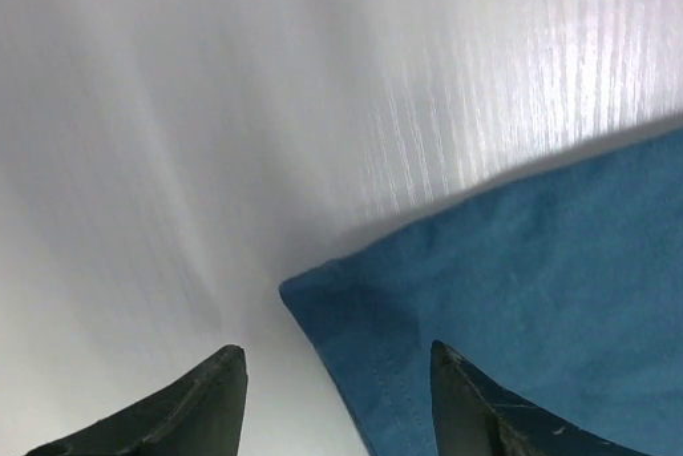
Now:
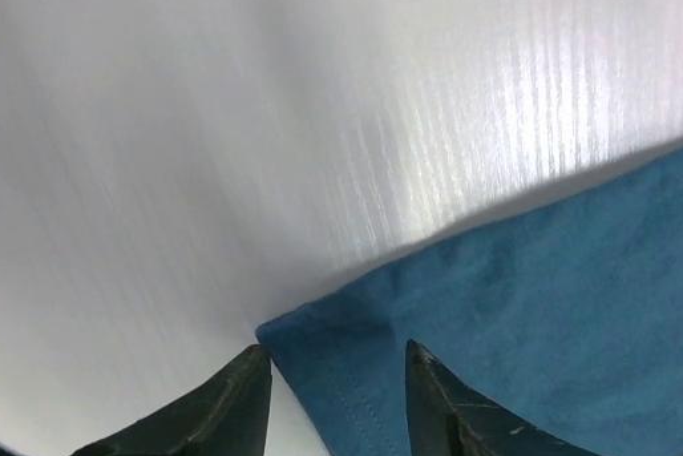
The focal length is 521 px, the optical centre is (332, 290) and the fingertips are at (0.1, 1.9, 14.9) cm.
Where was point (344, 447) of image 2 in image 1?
[362, 399]
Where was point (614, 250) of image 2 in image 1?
[668, 211]
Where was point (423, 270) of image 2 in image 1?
[460, 225]
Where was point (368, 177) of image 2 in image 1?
[409, 117]
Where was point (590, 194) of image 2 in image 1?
[646, 146]
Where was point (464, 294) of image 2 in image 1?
[501, 252]
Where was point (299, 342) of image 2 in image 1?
[323, 301]
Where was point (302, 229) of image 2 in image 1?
[335, 174]
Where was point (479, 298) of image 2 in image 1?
[516, 256]
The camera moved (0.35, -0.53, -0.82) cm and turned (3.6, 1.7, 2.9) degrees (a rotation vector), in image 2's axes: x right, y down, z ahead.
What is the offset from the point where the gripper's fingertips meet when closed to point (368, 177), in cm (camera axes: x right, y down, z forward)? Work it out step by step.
Match in image 1: (409, 117)
Lens distortion: small
With the camera's turn undone = (409, 117) rotated by (-3.6, -1.7, -2.9) degrees = (384, 150)
Disparity in y = 150 - 177 = -27 px
Pixels from centre = 150 - 290 = -140 px
Depth = (focal length · move down - pixels from centre · move ahead) / disparity = (521 · (-0.53) - (-140) · (-0.82)) / (-27) = (-276.13 - 114.8) / (-27) = -390.93 / (-27) = 14.5 cm
Right of the camera = (x - centre x) · depth / focal length = (368 - 332) · 14.5 / 521 = 1.0 cm
Down from the camera = (y - centre y) · depth / focal length = (177 - 290) · 14.5 / 521 = -3.1 cm
From the fingertips = (right, down, depth) - fingertips = (1.0, -3.1, 14.5) - (0.1, 1.9, 14.9) = (0.9, -5.0, -0.4) cm
If I closed now, would that point be between the fingertips? no
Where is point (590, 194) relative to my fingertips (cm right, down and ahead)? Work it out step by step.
Match in image 1: (646, 146)
Lens distortion: small
With the camera's turn undone = (646, 146) rotated by (-3.6, -1.7, -2.9) degrees = (614, 168)
Disparity in y = 168 - 194 = -26 px
Pixels from centre = 168 - 290 = -122 px
Depth = (focal length · move down - pixels from centre · move ahead) / disparity = (521 · (-0.53) - (-122) · (-0.82)) / (-26) = (-276.13 - 100.04) / (-26) = -376.17 / (-26) = 14.5 cm
Right of the camera = (x - centre x) · depth / focal length = (590 - 332) · 14.5 / 521 = 7.2 cm
Down from the camera = (y - centre y) · depth / focal length = (194 - 290) · 14.5 / 521 = -2.7 cm
From the fingertips = (right, down, depth) - fingertips = (7.2, -2.7, 14.5) - (0.1, 1.9, 14.9) = (7.1, -4.6, -0.4) cm
If I closed now, would that point be between the fingertips? no
